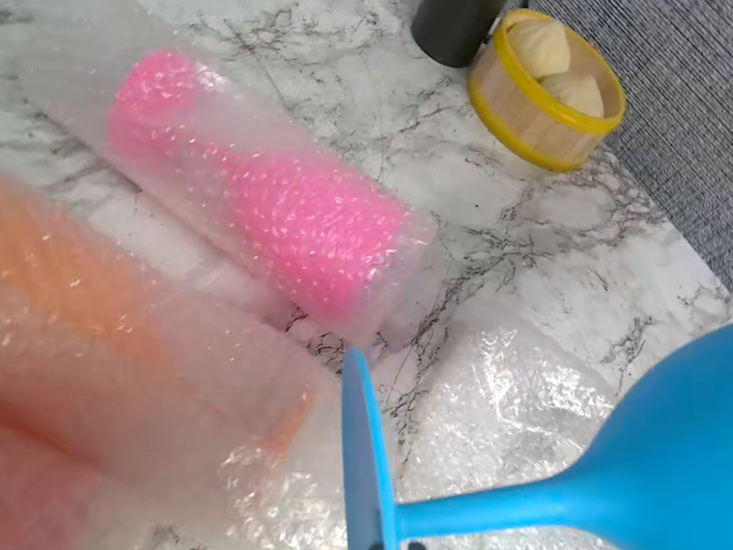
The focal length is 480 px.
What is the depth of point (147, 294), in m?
0.203
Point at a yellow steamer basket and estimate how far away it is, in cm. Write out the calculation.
Position in the image: (544, 130)
Edge pixels: (489, 41), (598, 142)
Size in pixels = √((598 − 489)² + (142 − 41)²) = 149 px
Physical size ≈ 14.4 cm
Depth = focal length × physical size ÷ size in pixels = 480 × 14.4 ÷ 149 = 46.4 cm
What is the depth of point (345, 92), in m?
0.433
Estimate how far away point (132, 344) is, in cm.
19.0
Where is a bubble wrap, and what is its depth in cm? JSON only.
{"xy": [213, 151], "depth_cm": 26.3}
